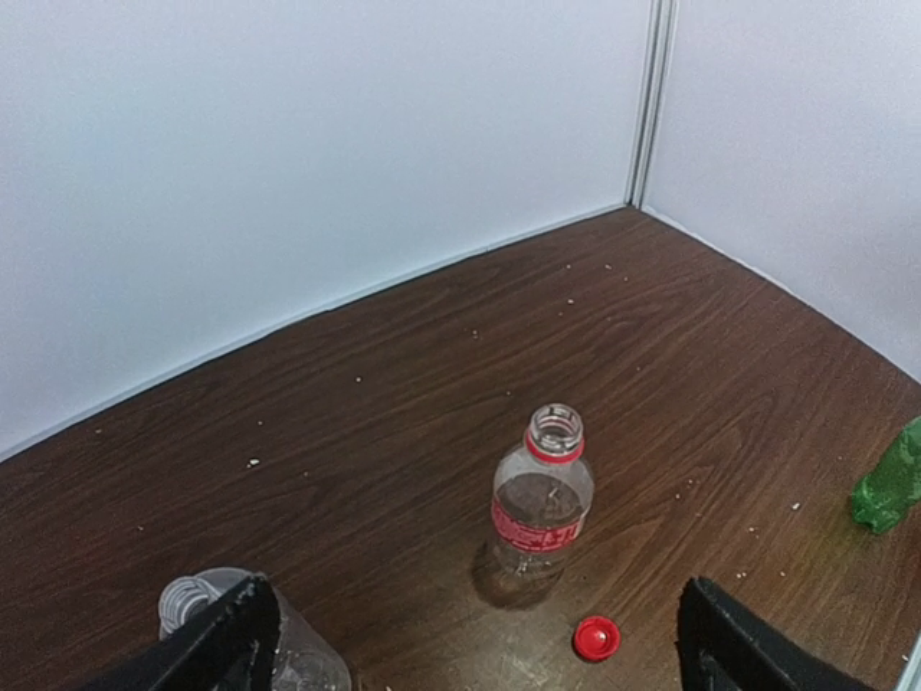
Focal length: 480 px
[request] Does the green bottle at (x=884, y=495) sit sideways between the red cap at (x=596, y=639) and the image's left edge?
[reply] No
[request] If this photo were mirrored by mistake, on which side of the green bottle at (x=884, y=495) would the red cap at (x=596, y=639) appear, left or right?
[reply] Right
